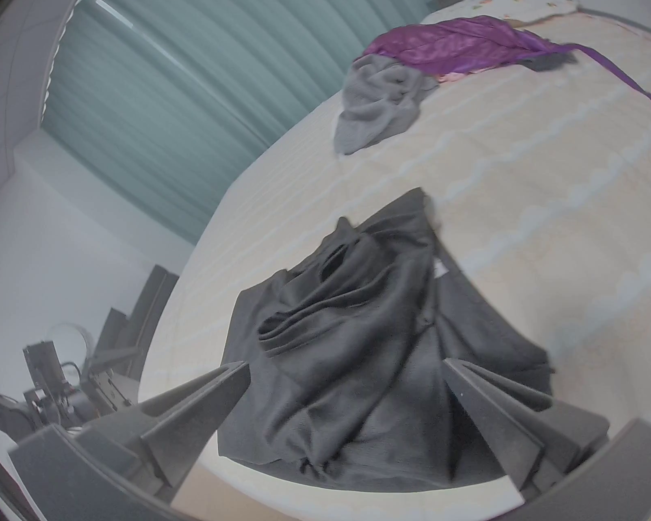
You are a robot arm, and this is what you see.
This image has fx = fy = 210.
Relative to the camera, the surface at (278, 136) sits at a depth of 1461 mm.
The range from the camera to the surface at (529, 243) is 106 mm.
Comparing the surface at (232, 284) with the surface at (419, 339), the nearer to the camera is the surface at (419, 339).
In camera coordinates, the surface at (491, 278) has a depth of 116 mm.
